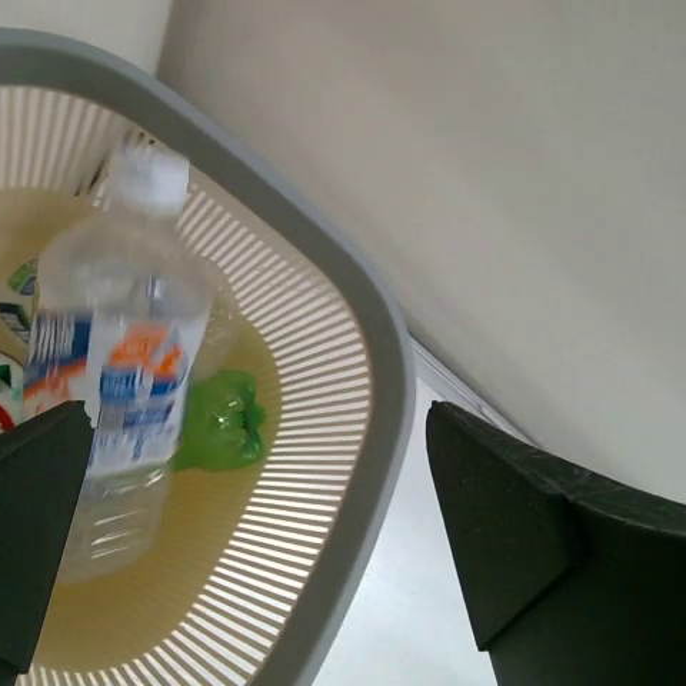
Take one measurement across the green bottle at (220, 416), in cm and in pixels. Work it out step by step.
Real size ≈ 6.0 cm
Edges: (220, 370), (220, 470)
Size in pixels = 470 − 370 = 100 px
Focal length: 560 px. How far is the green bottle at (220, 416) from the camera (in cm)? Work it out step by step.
Depth = focal length × real size ÷ size in pixels = 560 × 6.0 ÷ 100 = 33.6 cm
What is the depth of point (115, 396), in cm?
24.9
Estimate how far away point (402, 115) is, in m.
0.47
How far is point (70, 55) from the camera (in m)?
0.23
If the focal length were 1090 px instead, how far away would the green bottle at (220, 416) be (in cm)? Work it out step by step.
Depth = focal length × real size ÷ size in pixels = 1090 × 6.0 ÷ 100 = 65.4 cm
